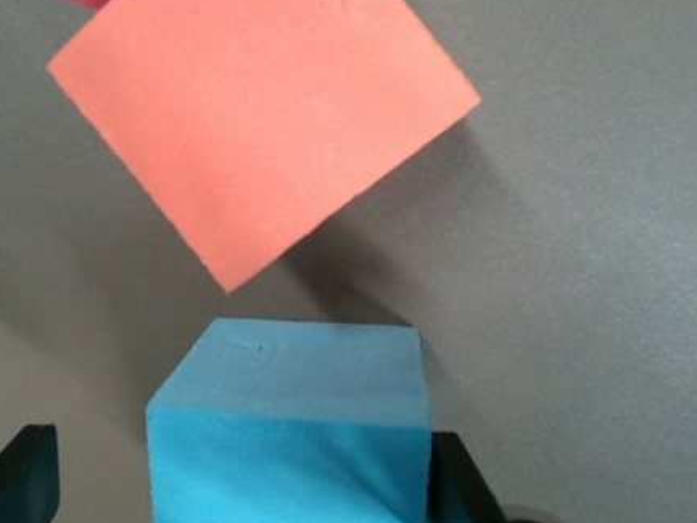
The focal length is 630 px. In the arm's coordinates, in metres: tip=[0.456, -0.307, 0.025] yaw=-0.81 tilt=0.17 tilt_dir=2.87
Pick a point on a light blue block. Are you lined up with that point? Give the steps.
Light blue block: pixel (290, 470)
Where the gripper would land: (242, 463)
Error right in the picture ≈ 0.017 m
Error up in the picture ≈ 0.016 m
Picture right, in the arm's axes = (cos(yaw), sin(yaw)) = (cos(-0.81), sin(-0.81)) = (0.689, -0.724)
Picture up, in the arm's axes = (-sin(yaw), cos(yaw)) = (0.724, 0.689)
Move = error right × picture right + error up × picture up = 0.017 × (0.689, -0.724) + 0.016 × (0.724, 0.689) = (0.023, -0.001) m
Target = tip + move = (0.456, -0.307) + (0.023, -0.001) = (0.479, -0.308) m
Distance to move = √(0.023² + (-0.001)²) = 0.023 m
Lined up (within 0.02 m)? 0.023 ≥ 0.02, so no
